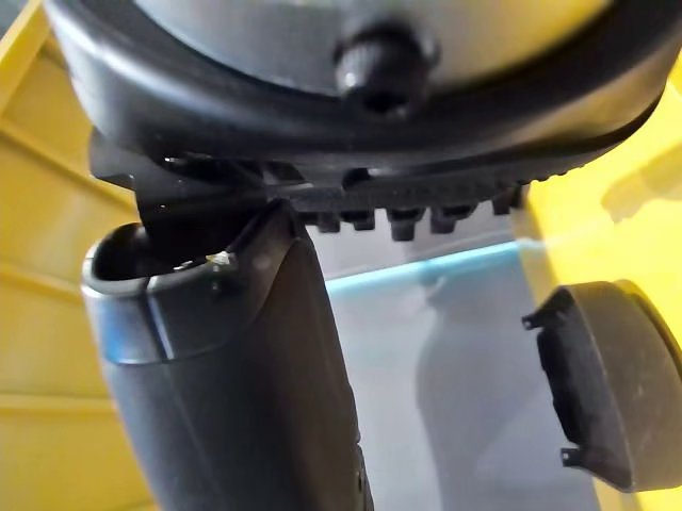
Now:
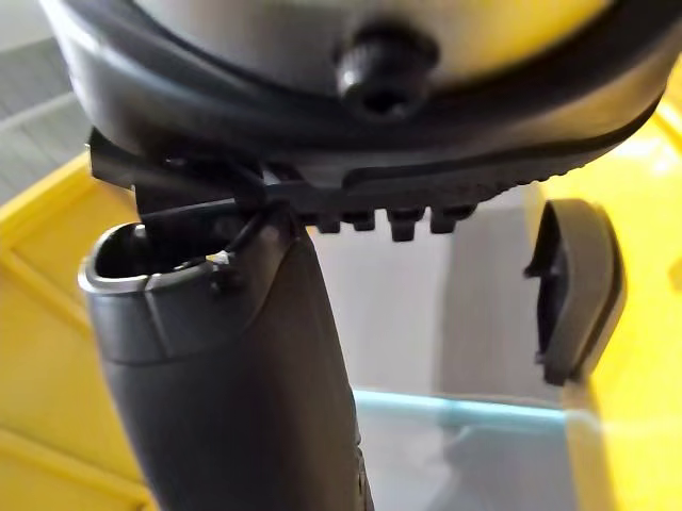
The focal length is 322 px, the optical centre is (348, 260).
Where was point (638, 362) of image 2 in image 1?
hidden
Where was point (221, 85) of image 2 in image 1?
on the gripper
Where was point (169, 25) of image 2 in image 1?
moved
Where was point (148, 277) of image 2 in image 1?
on the gripper
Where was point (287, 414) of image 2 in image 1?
on the gripper
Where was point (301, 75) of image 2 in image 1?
moved
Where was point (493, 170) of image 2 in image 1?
on the gripper
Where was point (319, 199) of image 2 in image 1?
on the gripper
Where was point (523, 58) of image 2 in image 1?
on the gripper
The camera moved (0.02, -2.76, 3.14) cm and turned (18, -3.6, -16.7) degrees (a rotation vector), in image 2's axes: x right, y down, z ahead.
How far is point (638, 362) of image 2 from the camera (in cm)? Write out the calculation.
In image 1: hidden, so can't triangulate
Depth ≈ 19.6 cm
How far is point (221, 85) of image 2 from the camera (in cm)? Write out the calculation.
In image 1: it moves with the camera, so can't triangulate
Depth ≈ 6.3 cm
